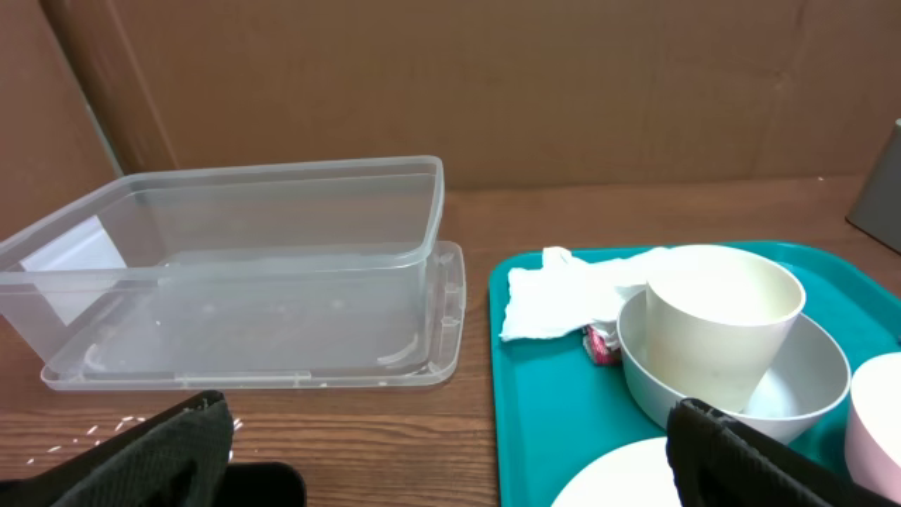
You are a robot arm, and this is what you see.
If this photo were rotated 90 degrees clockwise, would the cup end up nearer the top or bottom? bottom
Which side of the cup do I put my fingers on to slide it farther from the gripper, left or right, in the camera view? left
